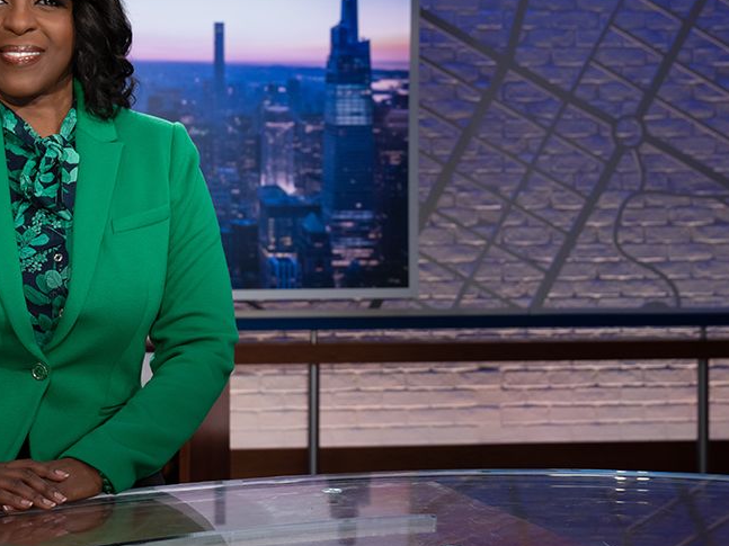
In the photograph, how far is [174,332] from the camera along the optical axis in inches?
65.5

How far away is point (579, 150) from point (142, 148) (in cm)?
284

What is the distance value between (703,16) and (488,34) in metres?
0.72

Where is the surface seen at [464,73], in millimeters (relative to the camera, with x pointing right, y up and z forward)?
(331, 661, 4281)

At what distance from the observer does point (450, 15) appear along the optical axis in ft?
14.0

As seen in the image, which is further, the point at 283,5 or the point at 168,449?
the point at 283,5

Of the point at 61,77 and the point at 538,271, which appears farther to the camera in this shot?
the point at 538,271

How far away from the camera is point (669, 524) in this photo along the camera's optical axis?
1201 millimetres

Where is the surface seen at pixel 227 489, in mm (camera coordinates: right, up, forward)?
(-138, -217, 1295)

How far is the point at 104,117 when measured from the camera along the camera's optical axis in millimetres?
1682

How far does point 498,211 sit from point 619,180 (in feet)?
1.36

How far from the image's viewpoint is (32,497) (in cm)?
125

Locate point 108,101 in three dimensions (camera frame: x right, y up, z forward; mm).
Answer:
(-336, 225, 1675)

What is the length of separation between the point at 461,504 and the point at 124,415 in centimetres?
49

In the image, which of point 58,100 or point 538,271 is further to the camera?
point 538,271

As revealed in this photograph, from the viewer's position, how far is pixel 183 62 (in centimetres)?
392

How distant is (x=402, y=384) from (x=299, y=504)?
10.6 feet

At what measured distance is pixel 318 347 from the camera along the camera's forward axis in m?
4.23

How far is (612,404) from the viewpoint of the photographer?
4.55m

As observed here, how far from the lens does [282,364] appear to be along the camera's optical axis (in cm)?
427

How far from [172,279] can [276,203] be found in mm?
2322
